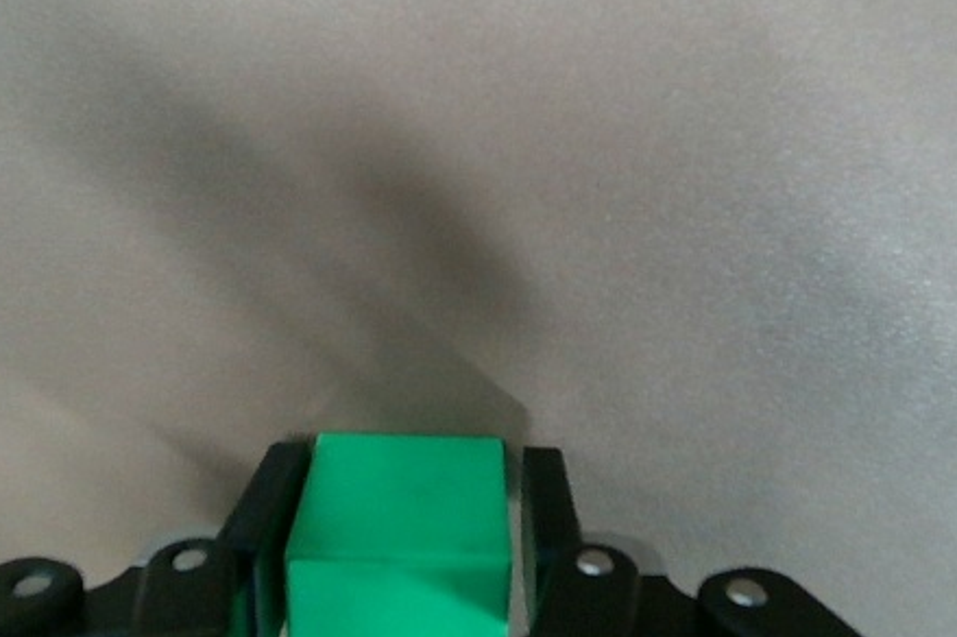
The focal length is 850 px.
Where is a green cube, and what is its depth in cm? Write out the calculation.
Location: (402, 561)
Opposite edges: (286, 579), (511, 579)
Size in pixels = 511 - 286 = 225 px
Actual size ≈ 3.0 cm
Distance from the camera = focal length * actual size / size in pixels = 850 * 3.0 / 225 = 11.3 cm
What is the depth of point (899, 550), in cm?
15.7
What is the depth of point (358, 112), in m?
0.141
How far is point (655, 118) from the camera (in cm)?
14.0
